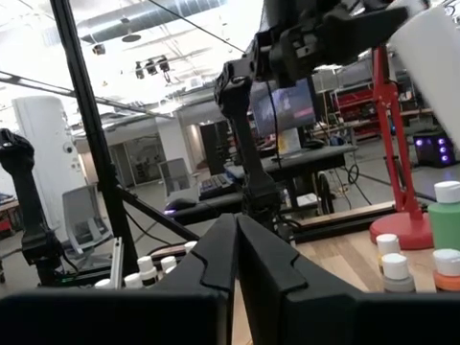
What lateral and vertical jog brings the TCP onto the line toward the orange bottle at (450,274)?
261 mm to the right, then 171 mm down
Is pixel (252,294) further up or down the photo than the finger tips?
down
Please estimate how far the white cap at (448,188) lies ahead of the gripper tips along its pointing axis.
259 mm
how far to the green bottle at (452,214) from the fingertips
391 mm
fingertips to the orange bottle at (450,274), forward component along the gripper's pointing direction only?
189 mm
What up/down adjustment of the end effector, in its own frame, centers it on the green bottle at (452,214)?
121 mm down
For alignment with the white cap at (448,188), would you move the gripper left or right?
right
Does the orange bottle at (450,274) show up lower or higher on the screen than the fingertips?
lower
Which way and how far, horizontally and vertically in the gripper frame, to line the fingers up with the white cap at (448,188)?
290 mm to the right, then 96 mm down
